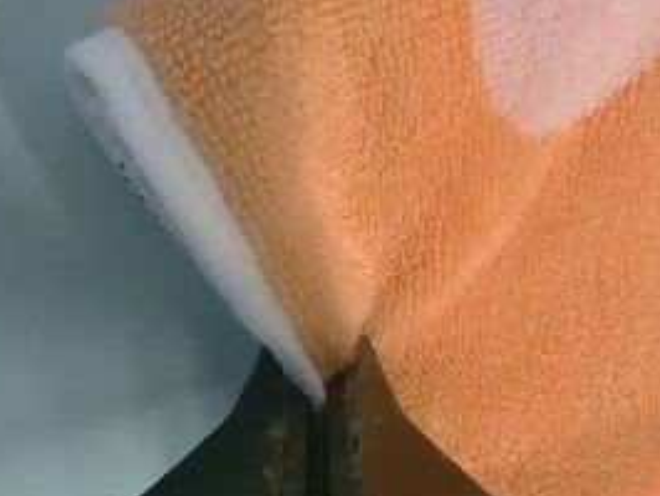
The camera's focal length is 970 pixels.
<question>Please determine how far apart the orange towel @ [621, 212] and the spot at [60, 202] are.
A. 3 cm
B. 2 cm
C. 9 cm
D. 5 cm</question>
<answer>C</answer>
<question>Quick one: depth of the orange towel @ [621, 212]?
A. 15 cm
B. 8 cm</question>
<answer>A</answer>
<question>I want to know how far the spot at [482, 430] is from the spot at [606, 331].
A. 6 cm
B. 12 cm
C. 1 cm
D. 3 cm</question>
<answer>D</answer>
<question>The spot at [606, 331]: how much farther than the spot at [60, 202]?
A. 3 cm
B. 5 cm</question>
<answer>A</answer>
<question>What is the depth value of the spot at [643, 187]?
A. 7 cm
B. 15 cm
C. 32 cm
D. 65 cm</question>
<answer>B</answer>
